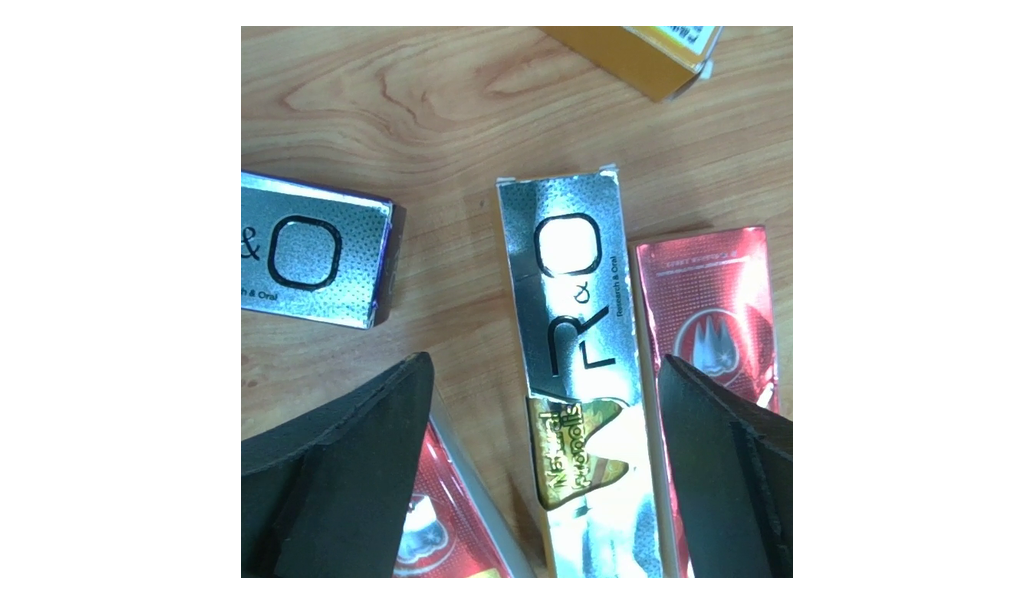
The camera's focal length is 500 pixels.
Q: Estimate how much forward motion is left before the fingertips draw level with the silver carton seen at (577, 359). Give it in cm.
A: roughly 2.8 cm
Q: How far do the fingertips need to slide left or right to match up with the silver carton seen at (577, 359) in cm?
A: 1.2 cm to the right
